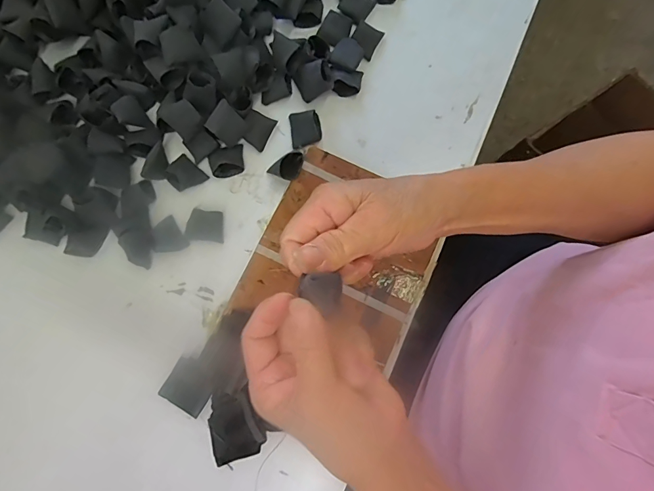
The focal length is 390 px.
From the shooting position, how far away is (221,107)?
16.89 inches

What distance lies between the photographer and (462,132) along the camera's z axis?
47.7 centimetres

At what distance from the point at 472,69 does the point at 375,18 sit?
0.140 metres

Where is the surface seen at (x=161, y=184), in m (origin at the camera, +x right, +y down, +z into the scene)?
(-0.192, -0.071, 0.454)

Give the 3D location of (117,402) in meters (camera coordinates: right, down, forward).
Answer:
(-0.219, 0.165, 0.412)

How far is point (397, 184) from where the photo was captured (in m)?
0.235

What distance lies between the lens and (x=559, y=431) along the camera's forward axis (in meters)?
0.238

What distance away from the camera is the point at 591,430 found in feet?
0.715

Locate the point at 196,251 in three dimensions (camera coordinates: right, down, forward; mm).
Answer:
(-148, 6, 443)

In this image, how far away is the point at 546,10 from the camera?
1507 mm

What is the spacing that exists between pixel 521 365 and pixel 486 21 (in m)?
0.456

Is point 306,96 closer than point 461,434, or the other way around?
point 461,434

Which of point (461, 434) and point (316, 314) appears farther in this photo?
point (461, 434)

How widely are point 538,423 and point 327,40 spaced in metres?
0.469

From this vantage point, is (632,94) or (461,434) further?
(632,94)

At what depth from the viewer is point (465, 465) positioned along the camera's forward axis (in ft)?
1.011

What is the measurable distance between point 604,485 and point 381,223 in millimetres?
177

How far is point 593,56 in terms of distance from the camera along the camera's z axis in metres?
1.400

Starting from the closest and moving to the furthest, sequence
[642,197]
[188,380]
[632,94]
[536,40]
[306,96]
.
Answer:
[642,197] → [188,380] → [306,96] → [632,94] → [536,40]

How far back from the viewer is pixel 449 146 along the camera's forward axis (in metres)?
0.473

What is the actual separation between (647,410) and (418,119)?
371 millimetres

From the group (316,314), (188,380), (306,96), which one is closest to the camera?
(316,314)

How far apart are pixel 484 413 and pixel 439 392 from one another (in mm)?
69
